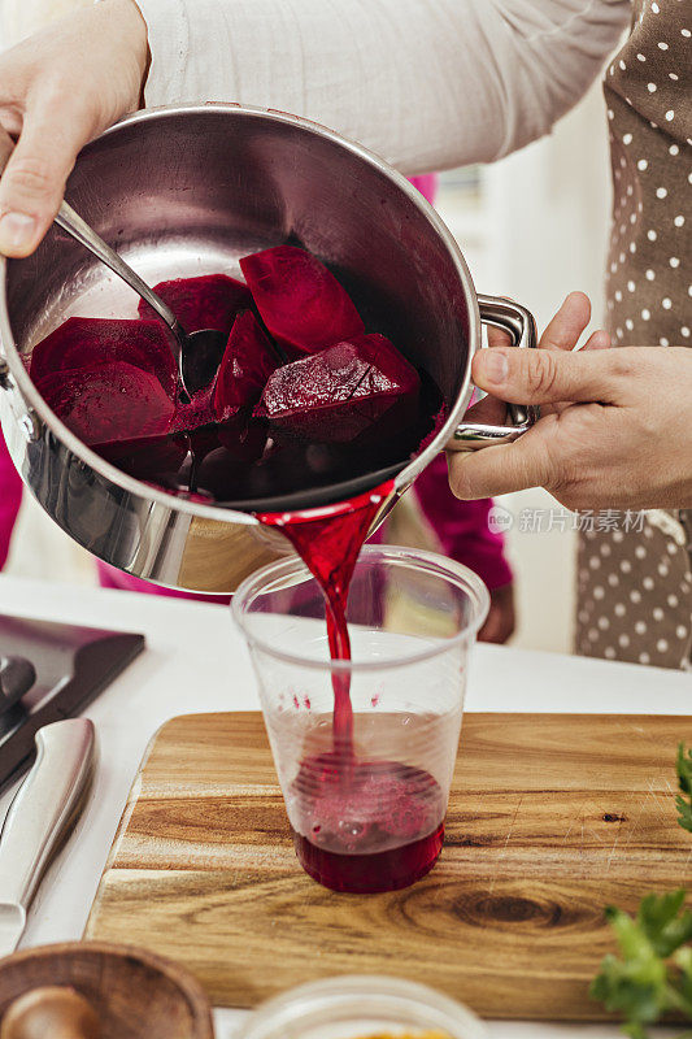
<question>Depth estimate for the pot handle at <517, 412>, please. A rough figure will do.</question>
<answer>The pot handle at <517, 412> sits 642 millimetres from the camera.</answer>
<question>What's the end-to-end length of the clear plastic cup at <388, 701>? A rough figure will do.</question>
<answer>In real life, the clear plastic cup at <388, 701> is about 124 millimetres long.</answer>
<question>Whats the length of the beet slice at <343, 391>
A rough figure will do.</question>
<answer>Taking its longest dimension, the beet slice at <343, 391> measures about 63 millimetres.</answer>
